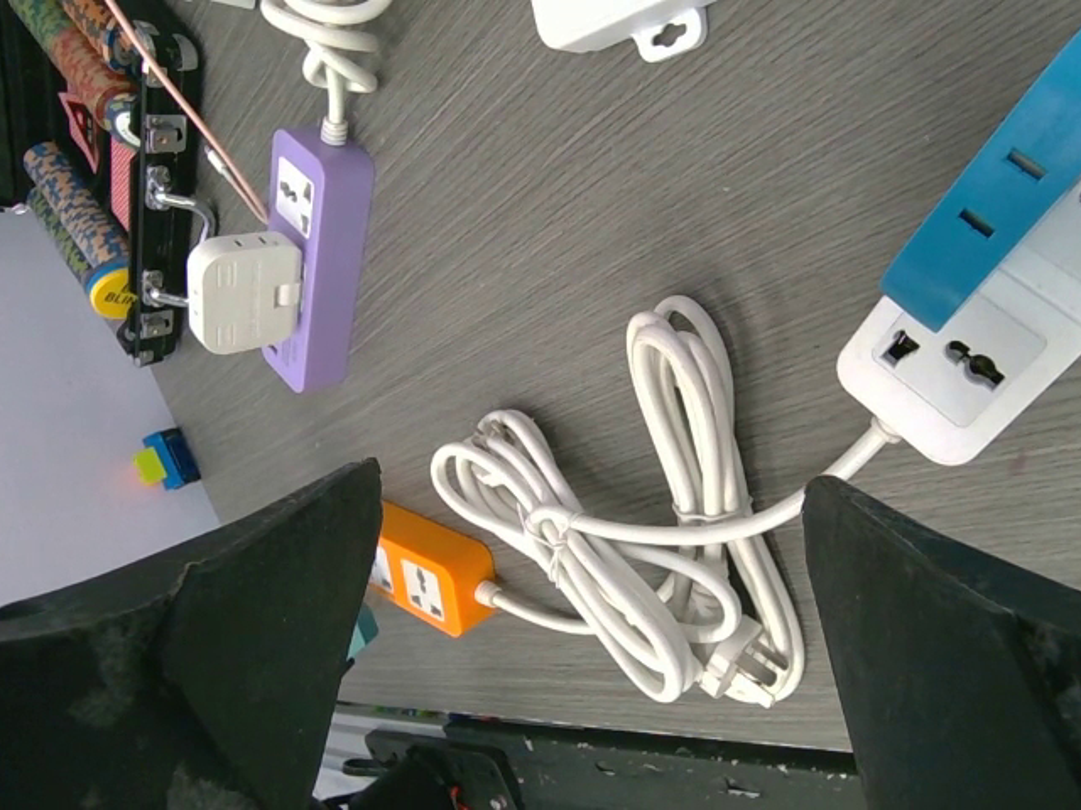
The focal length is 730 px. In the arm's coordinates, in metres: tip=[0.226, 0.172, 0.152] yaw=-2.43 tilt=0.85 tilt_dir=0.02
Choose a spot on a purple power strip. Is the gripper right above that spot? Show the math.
Purple power strip: at (328, 172)
Where the gripper would land: (828, 365)
Offset right in the picture ≈ -0.273 m
Offset up in the picture ≈ 0.043 m
Picture right, in the arm's axes = (cos(yaw), sin(yaw)) = (cos(-2.43), sin(-2.43)) = (-0.757, -0.653)
Picture up, in the arm's axes = (-sin(yaw), cos(yaw)) = (0.653, -0.757)
Move = offset right × picture right + offset up × picture up = -0.273 × (-0.757, -0.653) + 0.043 × (0.653, -0.757) = (0.235, 0.146) m
Target = tip + move = (0.226, 0.172) + (0.235, 0.146) = (0.461, 0.318) m
Length of the move = √(0.235² + 0.146²) = 0.277 m
Lined up (within 0.02 m)? 0.277 ≥ 0.02, so no
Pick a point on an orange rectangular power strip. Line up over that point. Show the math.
Orange rectangular power strip: at (433, 566)
Where the gripper would land: (828, 365)
Offset right in the picture ≈ -0.215 m
Offset up in the picture ≈ -0.168 m
Picture right, in the arm's axes = (cos(yaw), sin(yaw)) = (cos(-2.43), sin(-2.43)) = (-0.757, -0.653)
Picture up, in the arm's axes = (-sin(yaw), cos(yaw)) = (0.653, -0.757)
Move = offset right × picture right + offset up × picture up = -0.215 × (-0.757, -0.653) + (-0.168) × (0.653, -0.757) = (0.053, 0.268) m
Target = tip + move = (0.226, 0.172) + (0.053, 0.268) = (0.279, 0.440) m
Length of the move = √(0.053² + 0.268²) = 0.273 m
Already lined up (within 0.02 m)? 0.273 ≥ 0.02, so no
